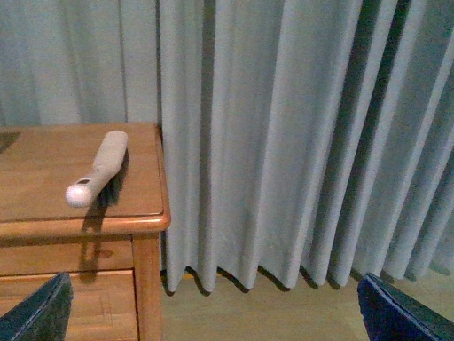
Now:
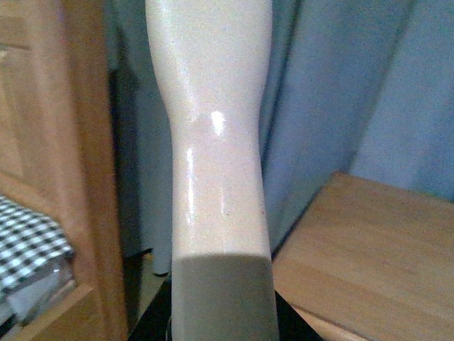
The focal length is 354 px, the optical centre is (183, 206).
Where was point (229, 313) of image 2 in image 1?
moved
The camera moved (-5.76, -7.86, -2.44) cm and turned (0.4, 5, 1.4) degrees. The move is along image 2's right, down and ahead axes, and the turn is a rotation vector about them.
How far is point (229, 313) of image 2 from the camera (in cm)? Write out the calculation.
Match in image 1: it moved, so can't triangulate
Depth by eye ≈ 7.0 cm
